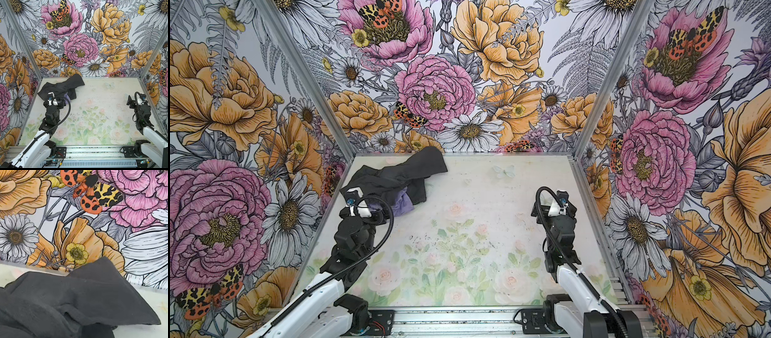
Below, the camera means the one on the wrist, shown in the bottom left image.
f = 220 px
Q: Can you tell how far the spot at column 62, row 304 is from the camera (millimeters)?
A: Approx. 309 millimeters.
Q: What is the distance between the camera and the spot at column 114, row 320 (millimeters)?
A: Approx. 365 millimeters.
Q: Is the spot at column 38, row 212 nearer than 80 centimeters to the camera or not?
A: Yes.
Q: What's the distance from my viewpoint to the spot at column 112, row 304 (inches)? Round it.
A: Approx. 15 inches.
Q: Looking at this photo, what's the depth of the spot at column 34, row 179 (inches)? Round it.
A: Approx. 20 inches.
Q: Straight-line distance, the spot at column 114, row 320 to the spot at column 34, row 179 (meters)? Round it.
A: Approx. 0.34 meters.
